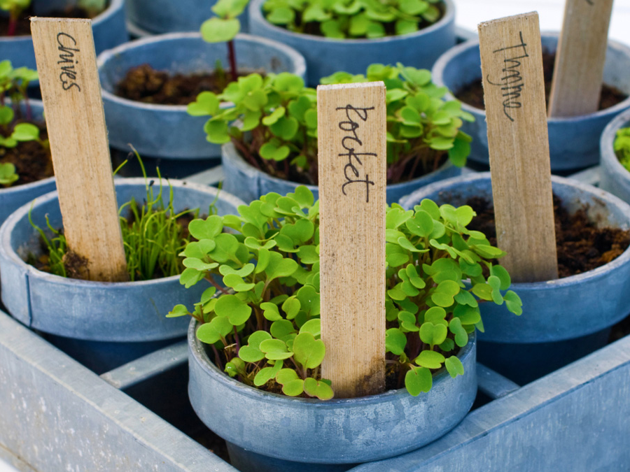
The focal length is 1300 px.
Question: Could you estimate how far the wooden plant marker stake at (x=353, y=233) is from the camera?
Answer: The wooden plant marker stake at (x=353, y=233) sits about 330 mm away.

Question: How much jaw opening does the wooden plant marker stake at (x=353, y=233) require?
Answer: 16 mm

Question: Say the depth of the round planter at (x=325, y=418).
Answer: It's 345 mm away.

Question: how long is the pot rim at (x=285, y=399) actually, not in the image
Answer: I'd guess 76 mm.

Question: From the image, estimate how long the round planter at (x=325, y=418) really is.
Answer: 71 mm, roughly.

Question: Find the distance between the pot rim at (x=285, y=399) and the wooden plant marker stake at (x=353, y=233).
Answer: Close to 49 mm.

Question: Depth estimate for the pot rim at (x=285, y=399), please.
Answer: 344 mm or so.

